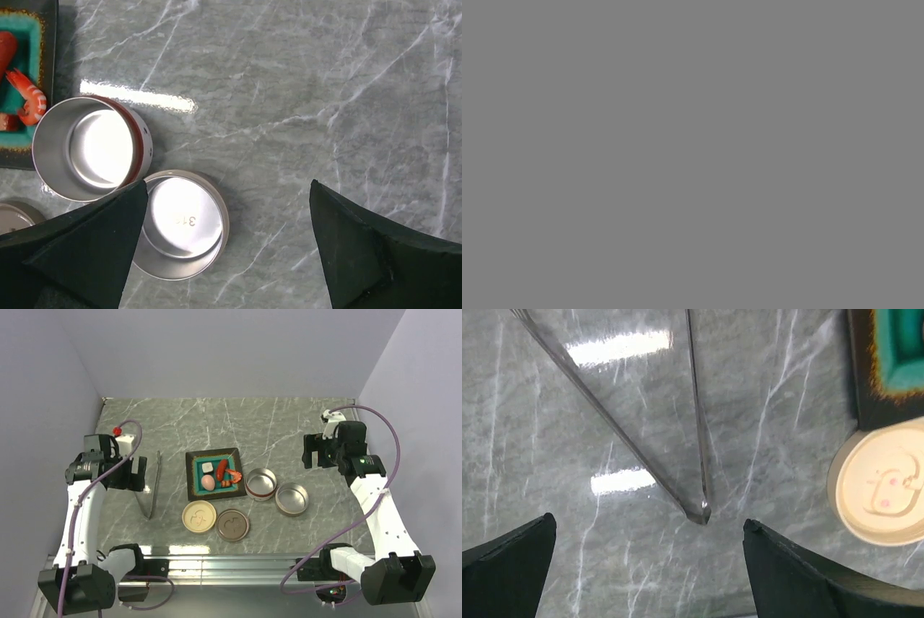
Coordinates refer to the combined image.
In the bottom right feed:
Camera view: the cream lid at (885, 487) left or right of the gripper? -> Relative to my fingers, the cream lid at (885, 487) is on my right.
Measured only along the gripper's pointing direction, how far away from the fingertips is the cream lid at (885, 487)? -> In the gripper's forward direction, the gap from the tips to the cream lid at (885, 487) measures 109 mm.
